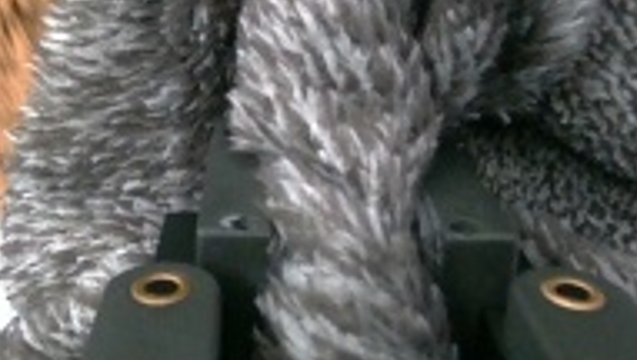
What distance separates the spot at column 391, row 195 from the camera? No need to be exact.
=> about 0.08 m
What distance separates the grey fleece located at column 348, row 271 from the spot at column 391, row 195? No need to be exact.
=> about 0.01 m
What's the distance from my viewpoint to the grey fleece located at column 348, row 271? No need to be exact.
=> about 0.08 m
